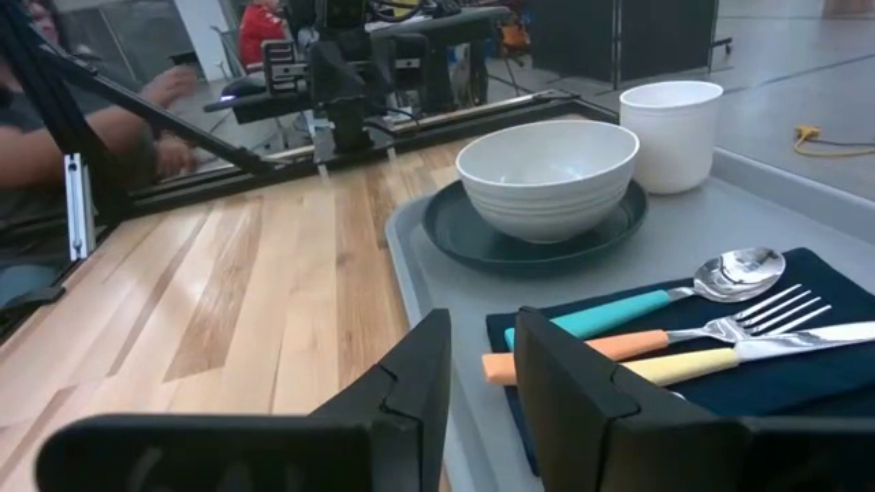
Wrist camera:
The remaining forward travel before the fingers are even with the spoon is 17.1 cm.
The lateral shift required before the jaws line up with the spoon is 18.5 cm right.
